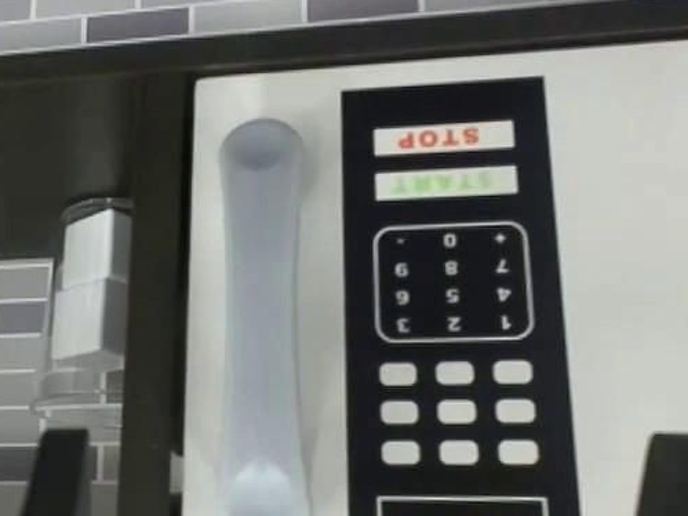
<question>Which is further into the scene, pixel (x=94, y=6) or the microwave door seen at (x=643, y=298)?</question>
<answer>pixel (x=94, y=6)</answer>
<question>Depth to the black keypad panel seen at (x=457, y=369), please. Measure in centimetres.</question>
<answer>23.2 centimetres</answer>
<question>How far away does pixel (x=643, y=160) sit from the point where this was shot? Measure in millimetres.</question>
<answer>247 millimetres</answer>
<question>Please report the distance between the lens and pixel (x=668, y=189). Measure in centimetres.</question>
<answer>24.5 centimetres</answer>
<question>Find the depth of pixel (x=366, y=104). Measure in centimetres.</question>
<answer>25.5 centimetres</answer>
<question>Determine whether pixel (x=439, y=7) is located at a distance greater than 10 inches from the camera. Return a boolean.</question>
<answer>true</answer>
